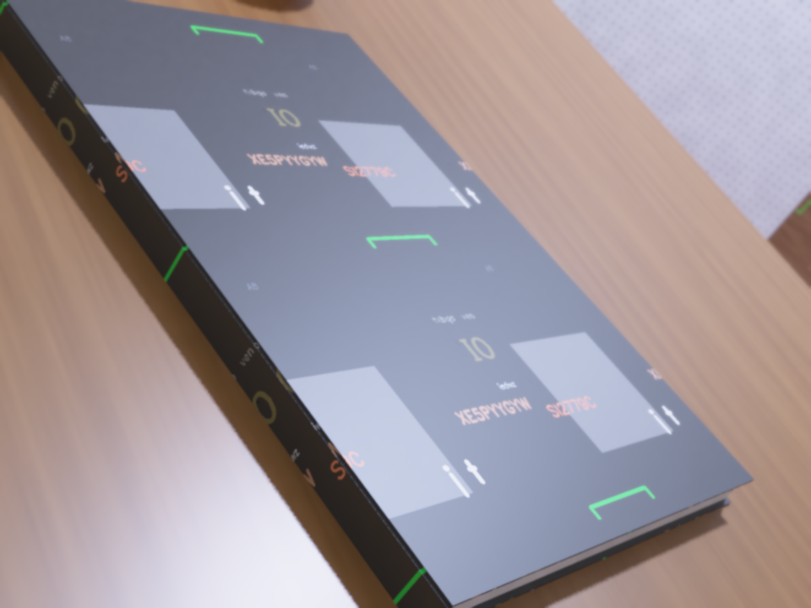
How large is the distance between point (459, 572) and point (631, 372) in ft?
0.48

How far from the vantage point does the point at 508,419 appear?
1.160ft

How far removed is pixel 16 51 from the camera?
0.38 m

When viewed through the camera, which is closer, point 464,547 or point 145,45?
point 464,547

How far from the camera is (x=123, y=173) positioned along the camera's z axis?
346 millimetres

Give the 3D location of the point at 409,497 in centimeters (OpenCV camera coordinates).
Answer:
(0.1, 4.7, 30.2)

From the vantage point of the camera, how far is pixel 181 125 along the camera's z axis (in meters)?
0.38

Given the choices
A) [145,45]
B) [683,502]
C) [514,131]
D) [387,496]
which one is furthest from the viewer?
[514,131]

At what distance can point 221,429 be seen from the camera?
30.4cm

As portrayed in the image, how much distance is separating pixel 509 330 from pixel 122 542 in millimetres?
167

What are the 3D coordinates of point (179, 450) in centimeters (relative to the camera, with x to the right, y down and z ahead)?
(-5.3, 3.5, 29.1)

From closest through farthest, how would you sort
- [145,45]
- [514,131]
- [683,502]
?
1. [683,502]
2. [145,45]
3. [514,131]

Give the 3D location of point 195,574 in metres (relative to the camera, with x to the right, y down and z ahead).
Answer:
(-0.045, 0.058, 0.265)

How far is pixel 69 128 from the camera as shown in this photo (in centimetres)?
36.0

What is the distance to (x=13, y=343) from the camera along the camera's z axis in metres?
0.29

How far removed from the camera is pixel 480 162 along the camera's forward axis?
1.694 feet

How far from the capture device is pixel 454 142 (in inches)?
20.39

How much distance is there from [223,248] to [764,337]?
29.1 centimetres

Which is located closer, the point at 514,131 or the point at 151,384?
the point at 151,384

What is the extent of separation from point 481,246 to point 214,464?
0.16 meters

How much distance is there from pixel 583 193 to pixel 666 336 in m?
0.09

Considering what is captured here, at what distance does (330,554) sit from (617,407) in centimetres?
13.5

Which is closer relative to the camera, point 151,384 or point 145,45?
point 151,384
